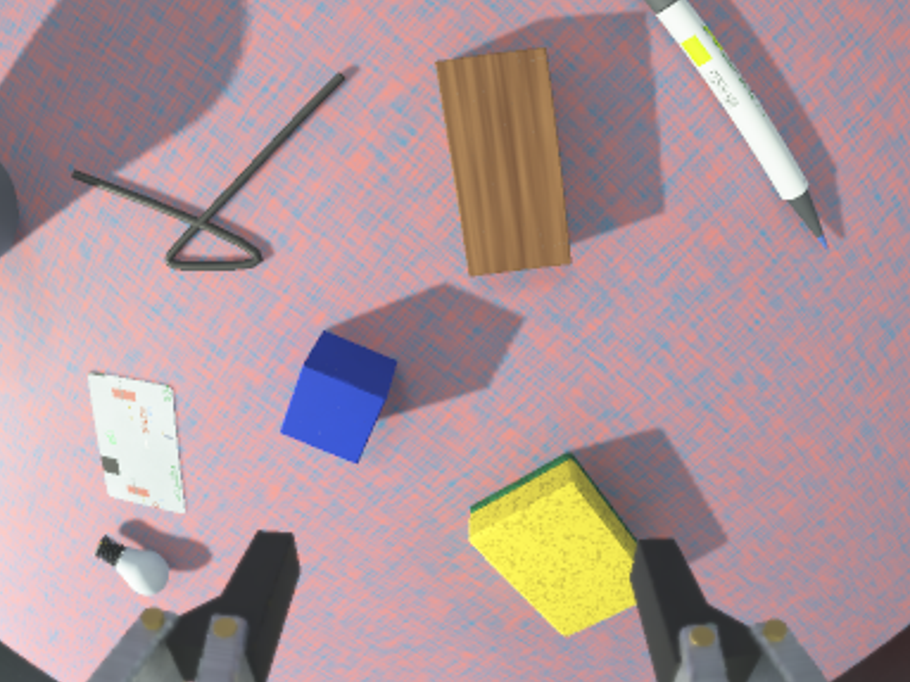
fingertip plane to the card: 16.1 centimeters
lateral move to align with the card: left by 18.3 centimeters
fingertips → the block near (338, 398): 13.6 centimeters
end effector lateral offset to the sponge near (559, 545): right by 4.5 centimeters
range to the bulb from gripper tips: 29.1 centimeters
